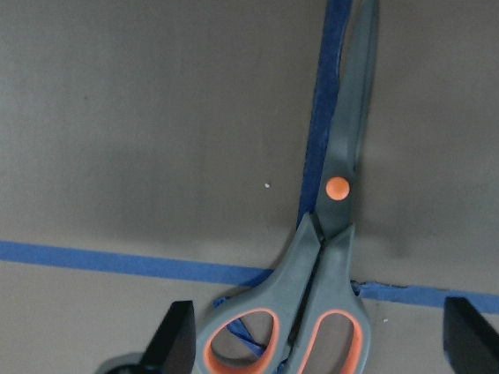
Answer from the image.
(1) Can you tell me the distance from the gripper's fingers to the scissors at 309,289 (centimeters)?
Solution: about 3.2cm
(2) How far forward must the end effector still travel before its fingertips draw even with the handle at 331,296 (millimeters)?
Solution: about 29mm
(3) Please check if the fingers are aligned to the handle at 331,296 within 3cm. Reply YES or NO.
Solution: YES
